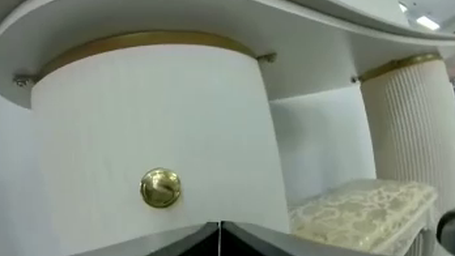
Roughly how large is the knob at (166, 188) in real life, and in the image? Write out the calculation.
True size ≈ 2.9 cm
Endpoints: (140, 188), (181, 188)
Size in pixels = 181 − 140 = 41 px
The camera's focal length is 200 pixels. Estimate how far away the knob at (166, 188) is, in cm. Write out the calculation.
Depth = focal length × true size / size in pixels = 200 × 2.9 / 41 = 14.1 cm
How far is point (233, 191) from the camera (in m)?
0.163
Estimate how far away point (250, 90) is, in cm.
20.2
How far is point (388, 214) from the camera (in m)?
0.280
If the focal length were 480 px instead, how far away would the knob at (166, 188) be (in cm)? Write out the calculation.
Depth = focal length × true size / size in pixels = 480 × 2.9 / 41 = 34.0 cm
